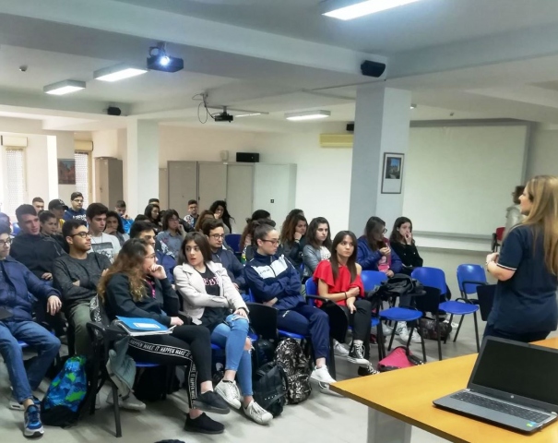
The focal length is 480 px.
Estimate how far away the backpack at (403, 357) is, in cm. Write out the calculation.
Edges: (377, 368), (421, 360)
Actual size ≈ 35.3 cm
Size in the image = √((421 - 377)² + (368 - 360)²) = 45 px
Depth = focal length · actual size / size in the image = 480 · 35.3 / 45 = 376.5 cm
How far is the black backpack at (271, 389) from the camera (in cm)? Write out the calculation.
Edges: (273, 361), (273, 417)
Actual size ≈ 37.3 cm
Size in the image = 417 - 361 = 56 px
Depth = focal length · actual size / size in the image = 480 · 37.3 / 56 = 319.7 cm
